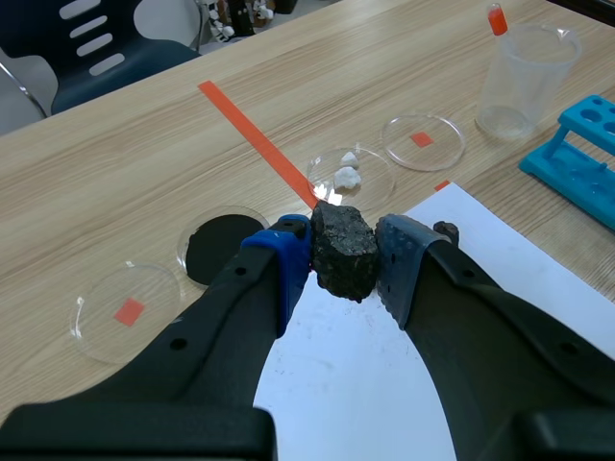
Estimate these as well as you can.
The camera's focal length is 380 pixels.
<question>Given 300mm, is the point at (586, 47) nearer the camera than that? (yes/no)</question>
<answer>No.</answer>
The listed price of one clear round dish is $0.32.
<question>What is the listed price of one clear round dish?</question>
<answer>$0.32</answer>
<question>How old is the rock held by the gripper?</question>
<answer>Can't tell from the photo</answer>
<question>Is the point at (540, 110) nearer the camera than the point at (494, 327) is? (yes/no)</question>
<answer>No.</answer>
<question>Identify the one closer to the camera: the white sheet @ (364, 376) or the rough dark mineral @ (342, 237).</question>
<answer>The rough dark mineral.</answer>
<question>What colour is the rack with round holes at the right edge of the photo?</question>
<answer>Blue</answer>
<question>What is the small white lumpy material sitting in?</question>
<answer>A clear round dish</answer>
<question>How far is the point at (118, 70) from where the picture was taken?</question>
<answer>963mm.</answer>
